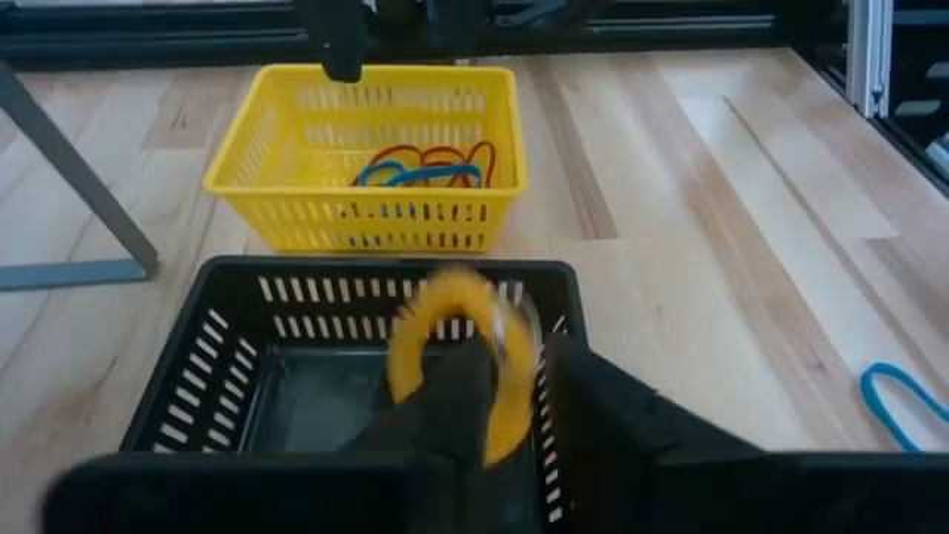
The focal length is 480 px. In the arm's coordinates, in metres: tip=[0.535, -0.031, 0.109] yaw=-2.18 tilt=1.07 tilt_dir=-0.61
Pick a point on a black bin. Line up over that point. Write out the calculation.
Black bin: pixel (223, 364)
Going straight down, the gripper lands at: (519, 375)
Gap right in the image ≈ -0.117 m
Gap up in the image ≈ 0.045 m
Image right, in the arm's axes = (cos(yaw), sin(yaw)) = (cos(-2.18), sin(-2.18)) = (-0.572, -0.820)
Image up, in the arm's axes = (-sin(yaw), cos(yaw)) = (0.820, -0.572)
Move = gap right · image right + gap up · image up = -0.117 · (-0.572, -0.820) + 0.045 · (0.820, -0.572) = (0.104, 0.070) m
New position = tip + move = (0.535, -0.031) + (0.104, 0.070) = (0.639, 0.039) m
Distance to move = √(0.104² + 0.070²) = 0.125 m
Lined up to begin with (within 0.02 m)? 0.125 ≥ 0.02, so no
